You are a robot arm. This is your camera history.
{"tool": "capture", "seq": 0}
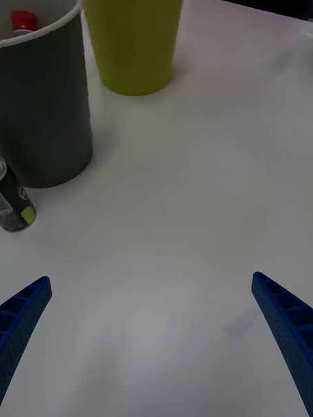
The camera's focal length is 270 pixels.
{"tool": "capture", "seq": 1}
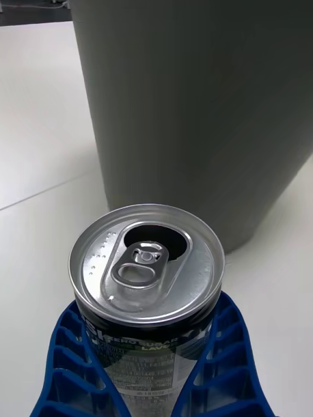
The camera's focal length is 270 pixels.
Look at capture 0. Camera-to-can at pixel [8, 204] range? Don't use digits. Thirty-three centimetres
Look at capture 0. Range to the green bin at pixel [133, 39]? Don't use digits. Forty-five centimetres
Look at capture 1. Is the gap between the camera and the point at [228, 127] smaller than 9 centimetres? No
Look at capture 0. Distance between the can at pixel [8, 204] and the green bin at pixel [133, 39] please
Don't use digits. Thirty-four centimetres
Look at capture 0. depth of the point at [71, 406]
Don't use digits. Twenty-eight centimetres
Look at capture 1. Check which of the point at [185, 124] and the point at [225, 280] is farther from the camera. The point at [225, 280]
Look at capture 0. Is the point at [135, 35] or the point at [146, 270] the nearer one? The point at [146, 270]
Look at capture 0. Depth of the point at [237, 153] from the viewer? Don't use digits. Forty-eight centimetres
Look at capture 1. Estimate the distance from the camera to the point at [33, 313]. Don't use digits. Nineteen centimetres
